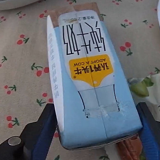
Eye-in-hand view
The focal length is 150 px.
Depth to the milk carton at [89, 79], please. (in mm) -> 104
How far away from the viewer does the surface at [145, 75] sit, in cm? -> 16.2
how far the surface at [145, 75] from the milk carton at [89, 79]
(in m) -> 0.084
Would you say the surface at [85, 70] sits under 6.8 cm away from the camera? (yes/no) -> No.
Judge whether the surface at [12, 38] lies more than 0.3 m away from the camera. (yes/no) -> No.
